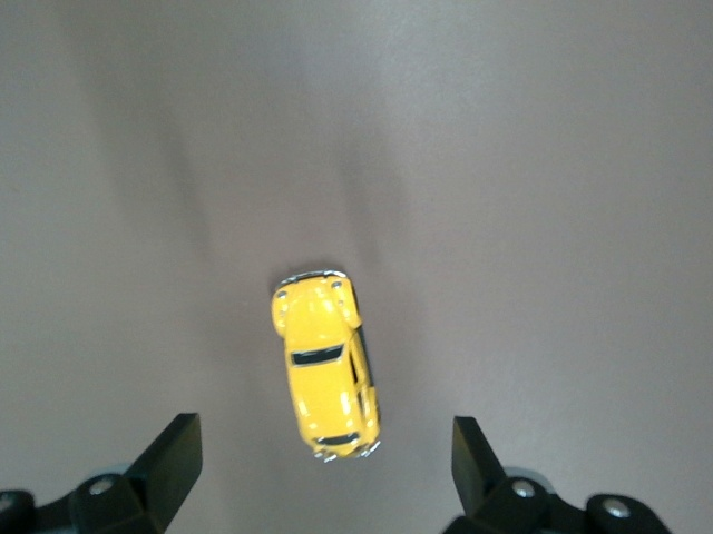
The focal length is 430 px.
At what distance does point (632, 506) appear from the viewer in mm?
94

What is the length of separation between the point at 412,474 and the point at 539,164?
19.8cm

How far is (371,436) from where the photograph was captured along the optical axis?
241mm

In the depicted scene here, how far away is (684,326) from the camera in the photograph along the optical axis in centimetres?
24.4

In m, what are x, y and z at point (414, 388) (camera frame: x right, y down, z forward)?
(0.033, 0.072, 0.257)

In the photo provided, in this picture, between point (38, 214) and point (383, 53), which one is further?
point (38, 214)

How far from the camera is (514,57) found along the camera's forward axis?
22.5cm

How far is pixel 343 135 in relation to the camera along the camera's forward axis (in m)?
0.235

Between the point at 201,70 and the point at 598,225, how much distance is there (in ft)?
0.768

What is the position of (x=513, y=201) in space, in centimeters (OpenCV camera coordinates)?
(8.5, -3.7, 23.7)

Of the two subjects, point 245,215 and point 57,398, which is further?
point 57,398

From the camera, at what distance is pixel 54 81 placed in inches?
9.32

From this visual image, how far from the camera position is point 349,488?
26.8cm

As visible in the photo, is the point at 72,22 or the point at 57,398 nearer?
the point at 72,22

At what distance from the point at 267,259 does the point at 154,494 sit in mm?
148

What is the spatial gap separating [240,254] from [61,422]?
0.159m

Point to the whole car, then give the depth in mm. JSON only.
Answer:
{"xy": [325, 365], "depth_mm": 222}

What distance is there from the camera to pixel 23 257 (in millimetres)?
253
